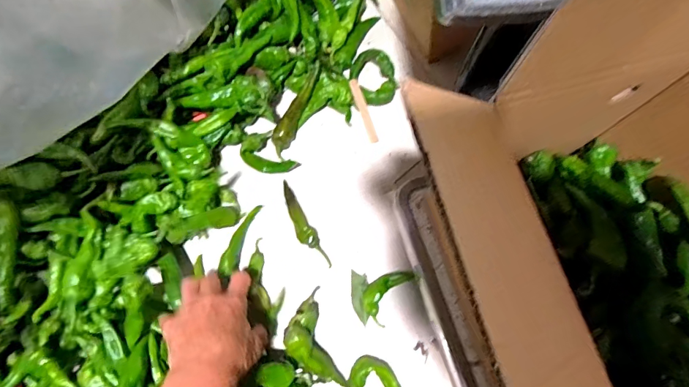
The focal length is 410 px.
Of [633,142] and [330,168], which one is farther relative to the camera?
[330,168]

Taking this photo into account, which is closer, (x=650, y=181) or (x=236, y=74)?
(x=650, y=181)

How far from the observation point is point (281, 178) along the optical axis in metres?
0.556

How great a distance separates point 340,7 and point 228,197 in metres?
0.316

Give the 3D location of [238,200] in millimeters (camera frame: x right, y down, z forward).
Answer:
(-143, 10, 550)

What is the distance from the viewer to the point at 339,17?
1.950 feet

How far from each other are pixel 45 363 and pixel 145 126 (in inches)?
10.83

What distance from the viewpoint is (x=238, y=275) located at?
1.514 ft

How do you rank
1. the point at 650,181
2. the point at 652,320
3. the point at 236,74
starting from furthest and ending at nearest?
1. the point at 236,74
2. the point at 650,181
3. the point at 652,320

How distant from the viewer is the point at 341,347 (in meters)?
0.504

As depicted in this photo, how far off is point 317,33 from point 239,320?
1.311 ft

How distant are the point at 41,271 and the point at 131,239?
96 millimetres

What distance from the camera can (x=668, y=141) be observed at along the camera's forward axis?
352 millimetres

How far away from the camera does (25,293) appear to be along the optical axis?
435mm

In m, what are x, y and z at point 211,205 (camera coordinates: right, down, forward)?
(-0.167, 0.016, 0.516)

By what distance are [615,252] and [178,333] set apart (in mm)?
390

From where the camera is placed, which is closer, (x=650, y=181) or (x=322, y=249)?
(x=650, y=181)

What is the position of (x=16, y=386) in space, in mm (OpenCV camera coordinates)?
(-352, 207, 438)

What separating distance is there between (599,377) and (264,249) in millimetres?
391

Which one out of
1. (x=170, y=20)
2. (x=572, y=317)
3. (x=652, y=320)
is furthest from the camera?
(x=170, y=20)

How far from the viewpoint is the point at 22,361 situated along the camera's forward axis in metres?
0.447

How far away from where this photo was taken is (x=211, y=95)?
0.522m

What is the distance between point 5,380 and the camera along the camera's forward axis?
1.450ft
